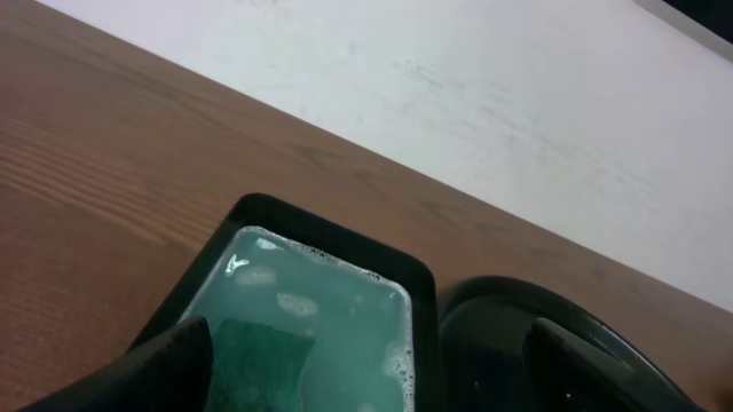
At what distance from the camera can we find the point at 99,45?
50.4 cm

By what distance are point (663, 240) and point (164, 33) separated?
3.073ft

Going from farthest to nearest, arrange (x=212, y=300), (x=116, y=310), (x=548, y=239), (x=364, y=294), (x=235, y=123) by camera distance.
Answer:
(x=548, y=239) > (x=235, y=123) > (x=364, y=294) > (x=212, y=300) > (x=116, y=310)

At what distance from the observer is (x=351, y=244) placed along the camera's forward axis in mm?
348

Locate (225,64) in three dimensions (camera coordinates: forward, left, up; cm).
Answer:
(55.9, 22.0, 21.5)

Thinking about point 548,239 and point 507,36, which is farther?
point 548,239

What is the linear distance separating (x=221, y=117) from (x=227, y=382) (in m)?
0.380

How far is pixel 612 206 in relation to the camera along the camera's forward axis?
670 millimetres

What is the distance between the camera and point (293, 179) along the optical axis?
457mm

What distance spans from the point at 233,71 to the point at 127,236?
1.183ft

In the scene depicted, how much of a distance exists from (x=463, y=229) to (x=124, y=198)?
1.375 ft

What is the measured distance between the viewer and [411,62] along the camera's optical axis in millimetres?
553

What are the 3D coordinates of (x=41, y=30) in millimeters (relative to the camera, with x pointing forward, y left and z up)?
(470, 419, 225)

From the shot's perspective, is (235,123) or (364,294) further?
(235,123)

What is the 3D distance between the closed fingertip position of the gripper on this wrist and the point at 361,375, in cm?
20.0

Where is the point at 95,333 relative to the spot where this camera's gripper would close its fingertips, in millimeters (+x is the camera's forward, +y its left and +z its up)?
(126, 165, -43)

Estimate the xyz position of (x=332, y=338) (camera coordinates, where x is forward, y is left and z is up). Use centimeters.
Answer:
(28.8, 2.9, -10.2)

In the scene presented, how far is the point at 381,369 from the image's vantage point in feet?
0.937

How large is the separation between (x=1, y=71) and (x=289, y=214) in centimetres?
33.6

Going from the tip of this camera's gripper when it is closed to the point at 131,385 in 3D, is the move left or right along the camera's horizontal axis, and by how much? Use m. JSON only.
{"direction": "left", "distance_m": 0.041}

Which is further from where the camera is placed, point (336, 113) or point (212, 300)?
point (336, 113)

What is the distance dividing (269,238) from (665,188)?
2.265 ft

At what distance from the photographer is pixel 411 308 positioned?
0.345 metres

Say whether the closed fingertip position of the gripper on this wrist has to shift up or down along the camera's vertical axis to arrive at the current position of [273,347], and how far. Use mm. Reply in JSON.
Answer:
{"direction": "down", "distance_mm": 57}

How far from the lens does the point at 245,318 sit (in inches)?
10.57

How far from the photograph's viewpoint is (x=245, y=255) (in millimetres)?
313

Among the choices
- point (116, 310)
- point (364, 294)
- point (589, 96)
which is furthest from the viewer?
point (589, 96)
